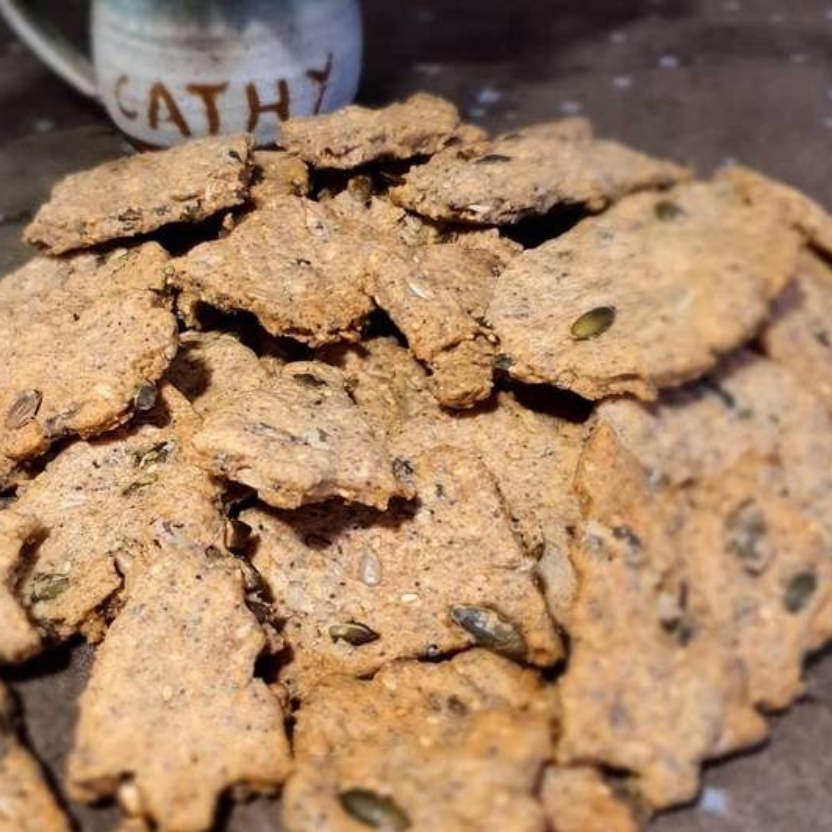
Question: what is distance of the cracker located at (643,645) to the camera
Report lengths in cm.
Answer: 27.0

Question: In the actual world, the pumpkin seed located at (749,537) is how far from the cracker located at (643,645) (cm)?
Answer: 3.4

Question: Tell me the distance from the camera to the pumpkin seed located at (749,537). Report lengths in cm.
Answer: 28.4

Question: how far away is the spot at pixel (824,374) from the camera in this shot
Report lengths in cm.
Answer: 30.2

